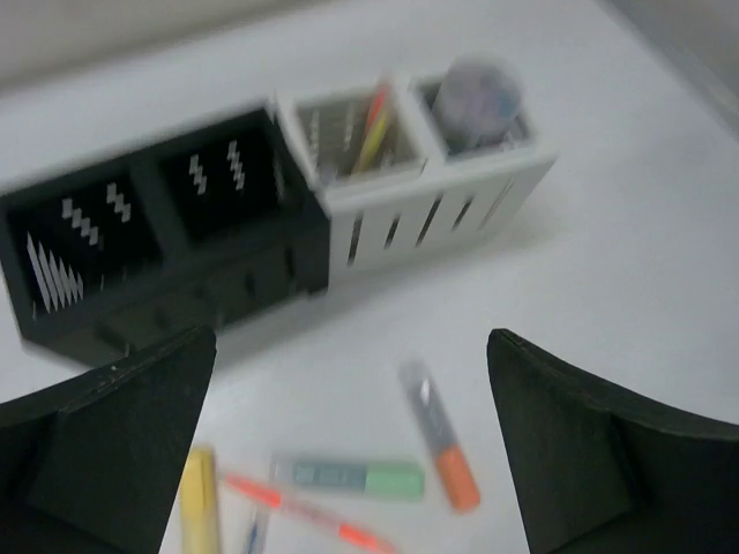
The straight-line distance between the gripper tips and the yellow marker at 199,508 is 9.8 inches.
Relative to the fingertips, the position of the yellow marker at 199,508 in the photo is lower.
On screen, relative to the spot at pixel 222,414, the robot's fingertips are higher.
